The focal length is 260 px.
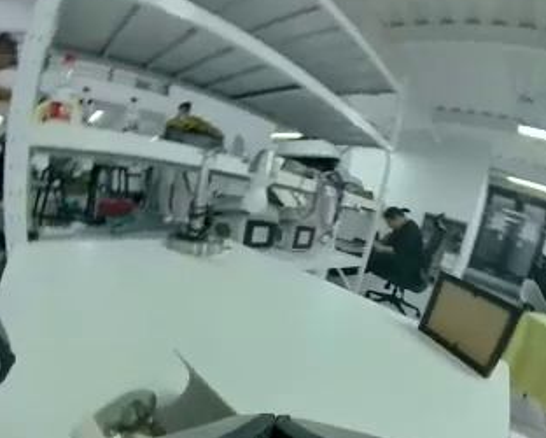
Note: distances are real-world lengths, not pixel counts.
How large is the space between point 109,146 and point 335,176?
1.042 meters

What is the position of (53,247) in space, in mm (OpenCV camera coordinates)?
(-492, 41, 498)

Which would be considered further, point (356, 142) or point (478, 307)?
point (356, 142)

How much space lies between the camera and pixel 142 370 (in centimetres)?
20.0

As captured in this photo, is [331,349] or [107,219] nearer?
[331,349]

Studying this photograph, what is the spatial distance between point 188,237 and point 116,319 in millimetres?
383

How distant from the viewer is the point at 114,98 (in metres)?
5.627

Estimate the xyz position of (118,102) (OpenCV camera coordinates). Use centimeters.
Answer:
(-352.8, -282.9, 567.6)

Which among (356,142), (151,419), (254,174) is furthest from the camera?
(356,142)

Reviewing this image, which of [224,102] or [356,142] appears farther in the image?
[356,142]

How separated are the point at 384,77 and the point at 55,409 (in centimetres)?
202.5

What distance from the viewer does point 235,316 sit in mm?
347

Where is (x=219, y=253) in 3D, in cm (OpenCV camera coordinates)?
(-13.6, 8.4, 66.2)

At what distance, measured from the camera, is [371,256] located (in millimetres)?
2529

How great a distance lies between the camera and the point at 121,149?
0.635 meters

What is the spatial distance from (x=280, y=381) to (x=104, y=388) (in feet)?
0.532

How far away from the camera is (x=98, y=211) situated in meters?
1.823

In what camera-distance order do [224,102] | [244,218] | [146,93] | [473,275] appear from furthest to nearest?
1. [146,93]
2. [473,275]
3. [224,102]
4. [244,218]

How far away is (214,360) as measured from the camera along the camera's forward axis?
239 millimetres

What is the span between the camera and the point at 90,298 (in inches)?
12.27

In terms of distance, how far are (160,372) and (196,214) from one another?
0.482 metres

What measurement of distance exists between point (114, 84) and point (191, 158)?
6.619 metres

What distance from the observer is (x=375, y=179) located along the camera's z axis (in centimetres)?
477.4
